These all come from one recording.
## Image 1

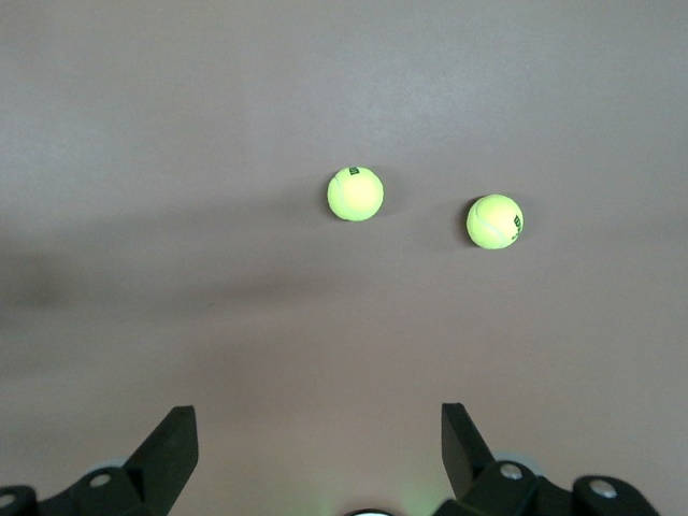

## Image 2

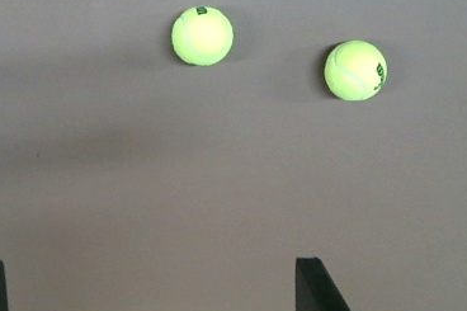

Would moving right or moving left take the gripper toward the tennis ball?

right

